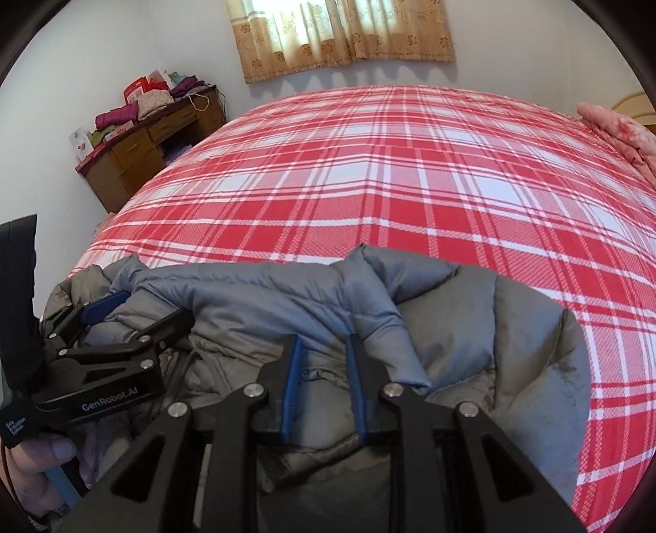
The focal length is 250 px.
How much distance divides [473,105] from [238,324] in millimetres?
620

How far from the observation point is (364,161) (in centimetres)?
23.2

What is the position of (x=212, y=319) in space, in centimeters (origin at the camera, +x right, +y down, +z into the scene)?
(-5.2, 1.9, 11.8)

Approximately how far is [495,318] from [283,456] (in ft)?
0.345

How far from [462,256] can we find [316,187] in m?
0.137

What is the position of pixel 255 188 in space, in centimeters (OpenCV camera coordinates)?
(-6.2, -9.3, 23.5)

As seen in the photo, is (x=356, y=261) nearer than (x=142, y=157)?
Yes

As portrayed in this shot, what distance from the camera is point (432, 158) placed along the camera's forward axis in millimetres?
220

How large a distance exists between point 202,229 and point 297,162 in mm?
130

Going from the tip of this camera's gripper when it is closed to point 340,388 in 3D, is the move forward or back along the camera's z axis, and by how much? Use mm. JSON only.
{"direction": "back", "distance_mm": 34}

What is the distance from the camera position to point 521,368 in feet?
0.247

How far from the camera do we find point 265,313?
0.365 feet

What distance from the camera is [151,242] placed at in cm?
22.1

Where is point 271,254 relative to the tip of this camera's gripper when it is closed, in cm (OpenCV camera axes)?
(-3.1, -5.4, 3.2)

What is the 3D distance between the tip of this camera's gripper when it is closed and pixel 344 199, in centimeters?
12.0

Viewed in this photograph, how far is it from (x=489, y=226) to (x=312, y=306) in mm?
135

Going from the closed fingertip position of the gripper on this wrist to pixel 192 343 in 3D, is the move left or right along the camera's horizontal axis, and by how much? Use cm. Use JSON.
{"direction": "left", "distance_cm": 6.6}

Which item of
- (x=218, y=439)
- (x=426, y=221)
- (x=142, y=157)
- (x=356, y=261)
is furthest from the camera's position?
(x=142, y=157)

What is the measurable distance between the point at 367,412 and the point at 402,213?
0.455 feet

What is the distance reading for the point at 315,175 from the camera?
0.228 meters

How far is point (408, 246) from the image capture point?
14.6 cm

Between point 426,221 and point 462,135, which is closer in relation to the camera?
point 426,221

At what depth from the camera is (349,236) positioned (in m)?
0.160

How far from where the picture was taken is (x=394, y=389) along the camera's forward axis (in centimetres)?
7.6

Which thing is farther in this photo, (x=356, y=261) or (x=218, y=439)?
(x=356, y=261)

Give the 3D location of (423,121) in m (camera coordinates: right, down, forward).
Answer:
(0.164, -0.248, 0.309)

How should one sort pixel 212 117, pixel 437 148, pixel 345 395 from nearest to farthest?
pixel 345 395 → pixel 437 148 → pixel 212 117
